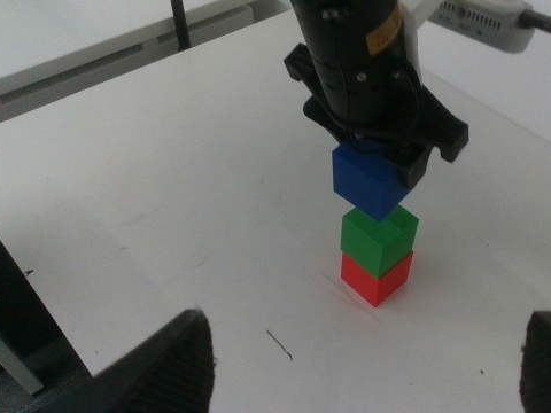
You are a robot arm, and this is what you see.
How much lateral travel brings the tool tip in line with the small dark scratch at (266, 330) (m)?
Best guess: 0.081 m to the left.
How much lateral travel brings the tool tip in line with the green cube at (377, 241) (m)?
Best guess: 0.023 m to the right.
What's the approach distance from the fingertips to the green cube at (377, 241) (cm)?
Looks like 31.9 cm.
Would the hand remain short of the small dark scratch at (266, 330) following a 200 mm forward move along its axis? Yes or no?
Yes
